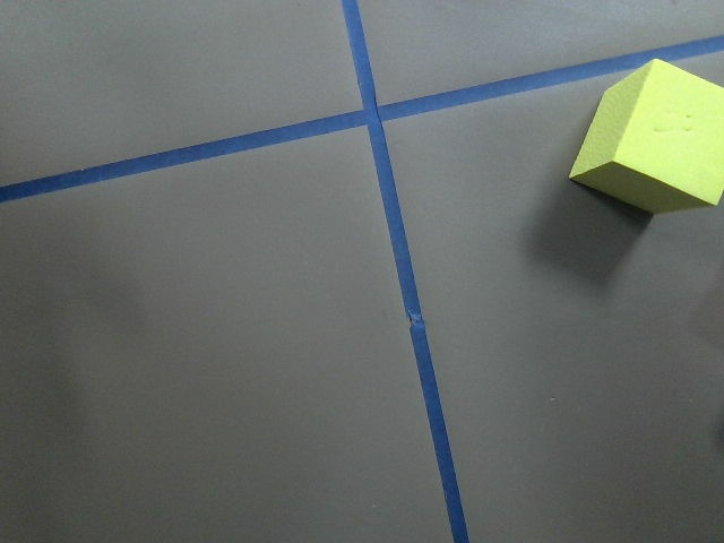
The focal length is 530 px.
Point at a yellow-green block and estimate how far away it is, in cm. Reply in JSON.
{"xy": [652, 152], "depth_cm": 27.9}
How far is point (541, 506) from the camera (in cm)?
34.4
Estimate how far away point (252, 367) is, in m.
0.341
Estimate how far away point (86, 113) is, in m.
0.336
